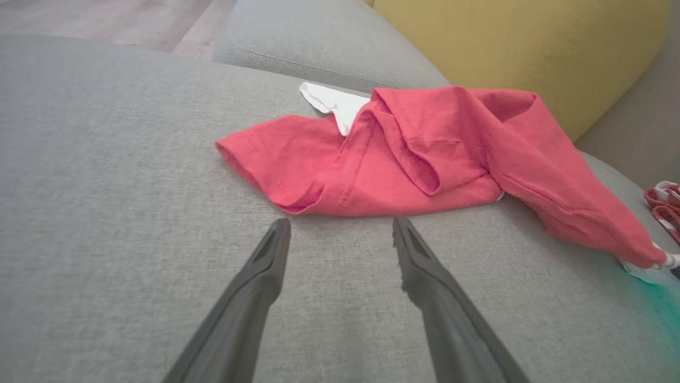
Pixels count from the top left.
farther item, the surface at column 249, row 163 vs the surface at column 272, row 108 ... The surface at column 272, row 108.
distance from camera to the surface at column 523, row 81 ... 53.4 cm.
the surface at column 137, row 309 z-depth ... 10.6 cm.
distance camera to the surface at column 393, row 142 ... 20.1 cm.
